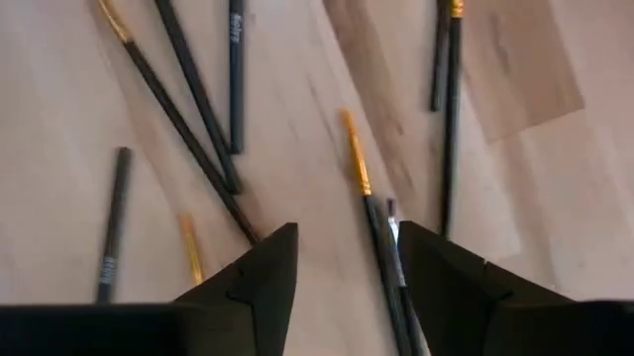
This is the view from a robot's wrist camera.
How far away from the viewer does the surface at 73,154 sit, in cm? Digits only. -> 14.4
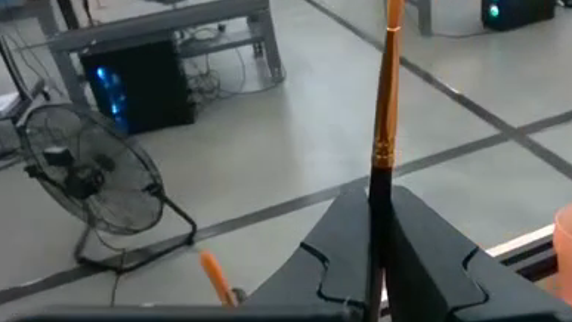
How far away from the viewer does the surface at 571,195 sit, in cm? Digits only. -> 159.2
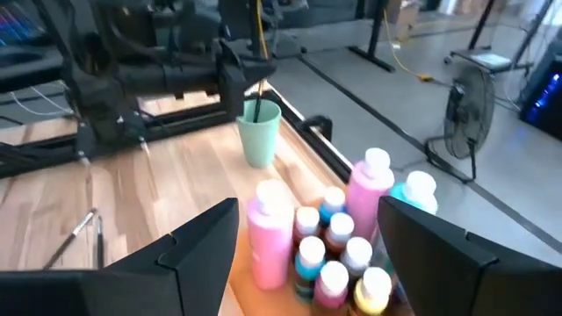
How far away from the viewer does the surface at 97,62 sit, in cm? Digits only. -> 35.1
